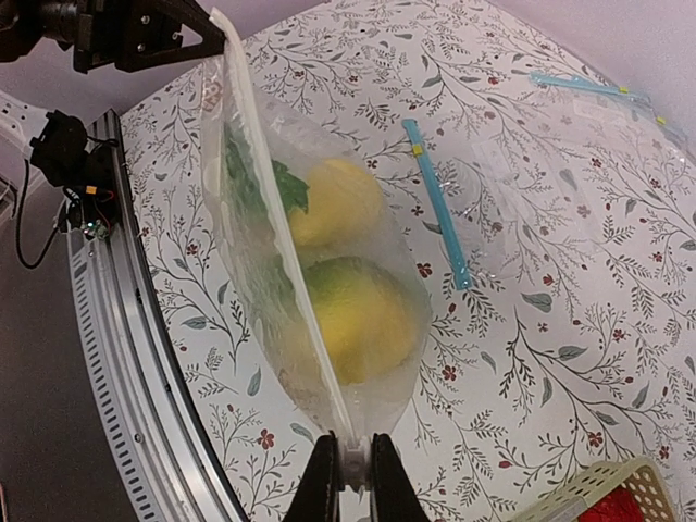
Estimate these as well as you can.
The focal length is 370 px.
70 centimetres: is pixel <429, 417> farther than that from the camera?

nope

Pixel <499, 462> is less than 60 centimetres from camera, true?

yep

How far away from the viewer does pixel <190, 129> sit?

Somewhere near 51.7 centimetres.

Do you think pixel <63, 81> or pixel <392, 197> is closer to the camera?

Pixel <392, 197>, it seems.

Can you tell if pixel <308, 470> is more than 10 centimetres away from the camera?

nope

